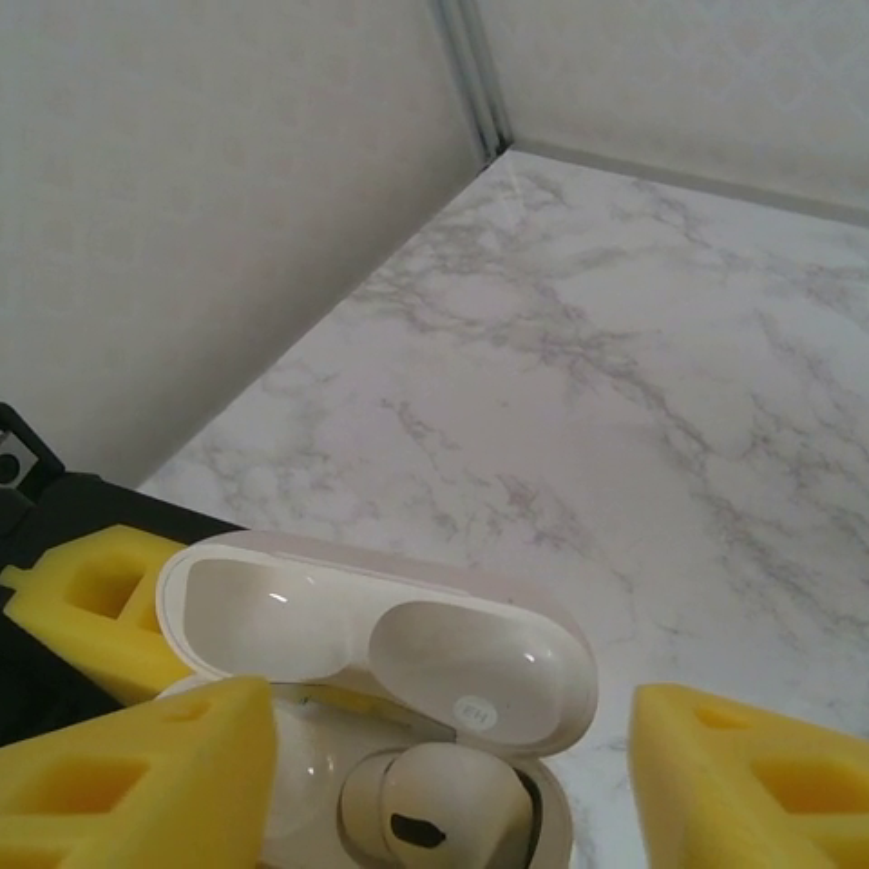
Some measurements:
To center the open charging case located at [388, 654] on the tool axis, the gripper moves 0.8 cm to the left and 0.6 cm up.
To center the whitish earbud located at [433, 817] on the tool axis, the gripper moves 0.2 cm to the left and 0.6 cm down.
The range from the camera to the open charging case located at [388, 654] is 9.4 cm.
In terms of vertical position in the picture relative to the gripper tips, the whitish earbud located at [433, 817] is further down.
